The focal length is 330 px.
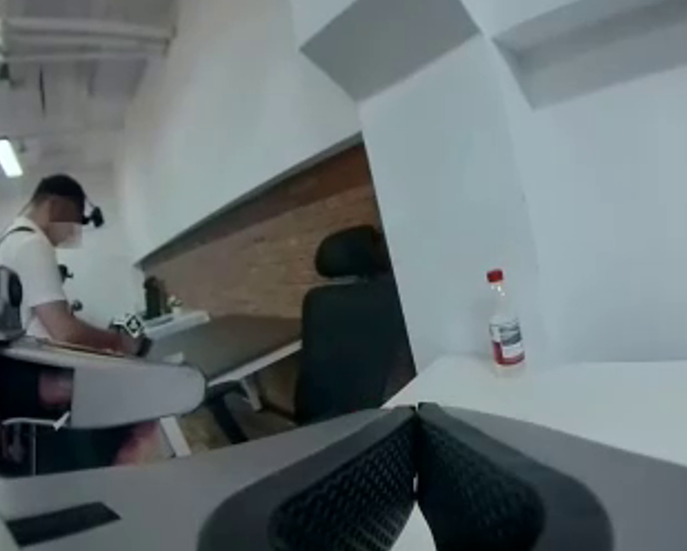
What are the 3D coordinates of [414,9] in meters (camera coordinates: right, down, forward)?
(0.124, -0.538, 0.547)

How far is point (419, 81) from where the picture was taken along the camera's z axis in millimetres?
681

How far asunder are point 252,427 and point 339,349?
1.538m

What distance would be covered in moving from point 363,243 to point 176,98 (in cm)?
174.7

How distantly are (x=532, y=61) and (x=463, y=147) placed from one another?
30.2 centimetres

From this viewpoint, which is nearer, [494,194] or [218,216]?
[494,194]

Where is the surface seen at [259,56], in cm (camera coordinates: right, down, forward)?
(-37.6, -87.1, 120.9)

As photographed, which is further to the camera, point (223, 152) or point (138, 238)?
point (138, 238)

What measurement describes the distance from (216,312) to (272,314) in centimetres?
87.5

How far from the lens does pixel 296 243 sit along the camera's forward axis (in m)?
1.535

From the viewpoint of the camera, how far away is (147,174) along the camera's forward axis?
8.923 feet

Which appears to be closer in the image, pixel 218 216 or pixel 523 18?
pixel 523 18

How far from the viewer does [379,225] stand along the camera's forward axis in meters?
1.143

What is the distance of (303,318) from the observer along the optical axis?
1.313m

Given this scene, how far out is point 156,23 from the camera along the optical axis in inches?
74.60

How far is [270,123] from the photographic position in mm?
1245

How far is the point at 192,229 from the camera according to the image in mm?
2384

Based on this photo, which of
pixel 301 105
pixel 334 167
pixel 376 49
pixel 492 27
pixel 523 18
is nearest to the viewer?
pixel 523 18

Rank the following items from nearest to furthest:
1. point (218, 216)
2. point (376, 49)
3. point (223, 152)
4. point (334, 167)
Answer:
point (376, 49) < point (334, 167) < point (223, 152) < point (218, 216)

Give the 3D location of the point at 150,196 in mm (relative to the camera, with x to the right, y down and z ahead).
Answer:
(-1703, -643, 2782)

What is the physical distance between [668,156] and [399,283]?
71.6 cm

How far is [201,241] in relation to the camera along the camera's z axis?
242.2 centimetres

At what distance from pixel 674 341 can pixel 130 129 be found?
13.660ft
